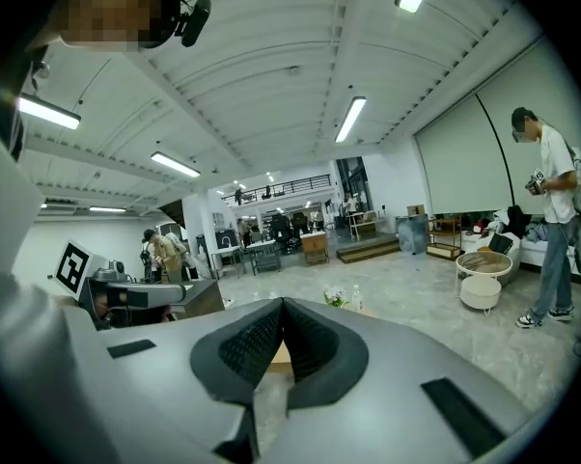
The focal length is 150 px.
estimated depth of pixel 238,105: 159 cm.
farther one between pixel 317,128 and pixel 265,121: Pixel 317,128.
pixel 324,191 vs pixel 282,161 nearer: Pixel 282,161.
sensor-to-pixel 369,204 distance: 462 cm.
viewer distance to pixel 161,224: 424 cm.
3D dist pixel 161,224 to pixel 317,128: 581 cm.
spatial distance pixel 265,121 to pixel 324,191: 313 cm.
